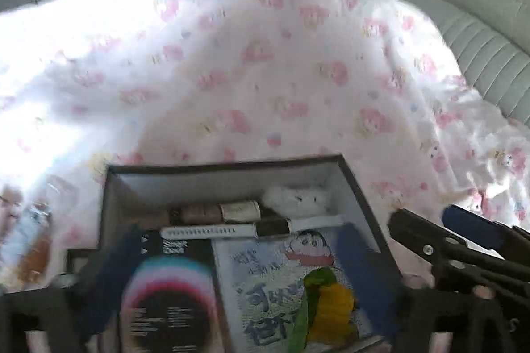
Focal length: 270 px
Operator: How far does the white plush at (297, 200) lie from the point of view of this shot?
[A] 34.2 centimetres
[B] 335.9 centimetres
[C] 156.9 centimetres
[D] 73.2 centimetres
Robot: [A]
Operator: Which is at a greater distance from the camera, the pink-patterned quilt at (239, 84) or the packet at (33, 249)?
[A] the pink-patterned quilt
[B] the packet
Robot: [A]
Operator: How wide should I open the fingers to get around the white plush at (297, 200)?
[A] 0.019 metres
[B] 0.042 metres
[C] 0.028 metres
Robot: [B]
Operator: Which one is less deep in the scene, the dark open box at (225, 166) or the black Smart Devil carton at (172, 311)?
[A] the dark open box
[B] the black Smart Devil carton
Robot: [B]
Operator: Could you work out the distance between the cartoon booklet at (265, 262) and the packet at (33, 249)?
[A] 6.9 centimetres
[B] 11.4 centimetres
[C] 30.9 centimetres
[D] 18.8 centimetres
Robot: [C]
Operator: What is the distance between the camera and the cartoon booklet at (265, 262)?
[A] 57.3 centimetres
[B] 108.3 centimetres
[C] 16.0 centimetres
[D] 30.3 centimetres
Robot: [D]
